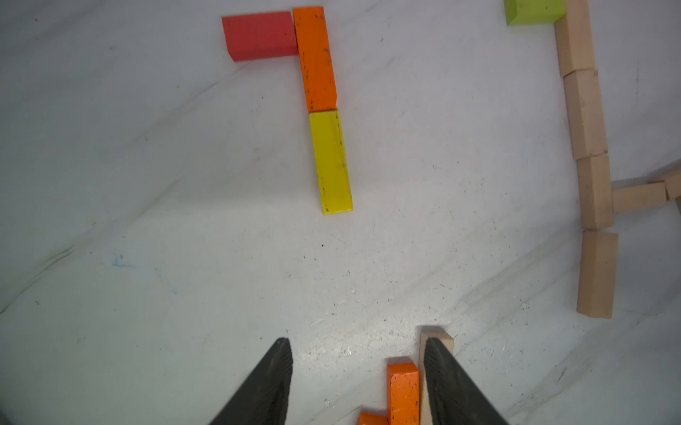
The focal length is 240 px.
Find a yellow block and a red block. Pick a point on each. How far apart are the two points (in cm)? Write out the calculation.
Yellow block: pixel (325, 121), depth ≈ 21.8 cm
Red block: pixel (261, 34), depth ≈ 20.8 cm
Gap across the image ≈ 8.7 cm
Depth gap = 21.8 - 20.8 = 1.0 cm
Straight-line distance = sqrt(gap across the image^2 + depth gap^2) = sqrt(8.7^2 + 1.0^2) = 8.8 cm
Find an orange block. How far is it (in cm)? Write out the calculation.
Location: (308, 16)
Edges: (300, 61), (330, 56)
Size in the image = sqrt((330 - 300)^2 + (61 - 56)^2) = 30 px
Actual size ≈ 2.7 cm
Depth = focal length * actual size / size in the image = 240 * 2.7 / 30 = 21.6 cm
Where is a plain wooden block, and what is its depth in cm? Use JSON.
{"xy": [573, 25], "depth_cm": 25.7}
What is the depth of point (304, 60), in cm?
21.4
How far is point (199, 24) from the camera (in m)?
0.215
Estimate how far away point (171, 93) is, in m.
0.212
